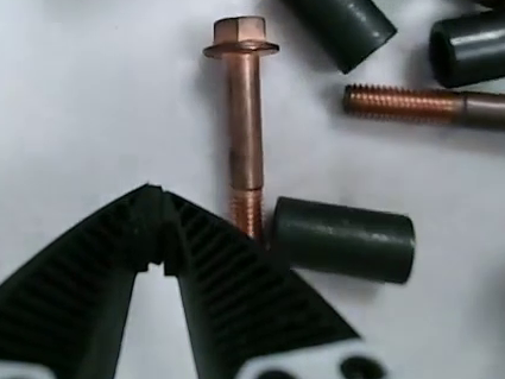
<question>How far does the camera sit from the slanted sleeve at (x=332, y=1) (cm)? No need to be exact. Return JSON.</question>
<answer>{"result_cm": 14}</answer>
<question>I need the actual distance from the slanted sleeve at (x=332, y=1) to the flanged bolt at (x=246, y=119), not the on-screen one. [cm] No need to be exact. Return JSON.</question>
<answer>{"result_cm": 4}</answer>
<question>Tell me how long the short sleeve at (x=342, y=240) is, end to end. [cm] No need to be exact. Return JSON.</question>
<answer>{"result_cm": 4}</answer>
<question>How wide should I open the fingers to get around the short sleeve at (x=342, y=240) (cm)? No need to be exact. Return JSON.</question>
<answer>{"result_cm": 2}</answer>
